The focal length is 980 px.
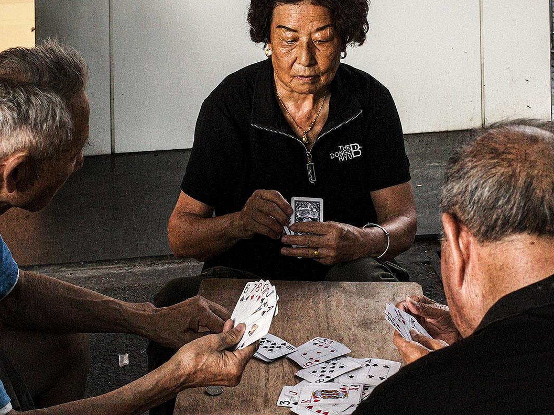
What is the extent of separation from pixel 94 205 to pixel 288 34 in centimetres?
284

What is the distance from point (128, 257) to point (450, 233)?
366 centimetres

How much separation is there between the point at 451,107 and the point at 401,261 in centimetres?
213

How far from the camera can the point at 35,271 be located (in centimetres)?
503

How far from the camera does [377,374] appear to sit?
229 centimetres

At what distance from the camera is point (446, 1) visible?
667 cm

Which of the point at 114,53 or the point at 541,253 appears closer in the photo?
the point at 541,253

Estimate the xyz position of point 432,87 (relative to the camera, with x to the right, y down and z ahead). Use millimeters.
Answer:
(1074, -831, 6784)

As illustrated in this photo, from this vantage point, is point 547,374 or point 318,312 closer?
point 547,374

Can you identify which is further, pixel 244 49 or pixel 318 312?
pixel 244 49

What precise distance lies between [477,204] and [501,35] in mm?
5449

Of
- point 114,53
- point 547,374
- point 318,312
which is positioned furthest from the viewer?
point 114,53

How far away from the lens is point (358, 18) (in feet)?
11.0

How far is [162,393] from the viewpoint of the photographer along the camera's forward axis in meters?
2.28

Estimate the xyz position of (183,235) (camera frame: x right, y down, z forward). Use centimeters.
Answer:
(-31, 9, 324)

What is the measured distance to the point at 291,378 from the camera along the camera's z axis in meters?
2.28

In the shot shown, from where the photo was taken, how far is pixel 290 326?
8.35 feet

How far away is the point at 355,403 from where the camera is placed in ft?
7.02

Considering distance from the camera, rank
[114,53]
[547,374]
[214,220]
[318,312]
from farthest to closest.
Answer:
[114,53] → [214,220] → [318,312] → [547,374]

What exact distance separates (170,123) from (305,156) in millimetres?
3475

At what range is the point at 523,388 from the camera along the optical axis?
4.48 feet

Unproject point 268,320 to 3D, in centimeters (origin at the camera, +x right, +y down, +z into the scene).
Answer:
(-2, 27, 232)

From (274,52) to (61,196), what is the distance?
299 centimetres
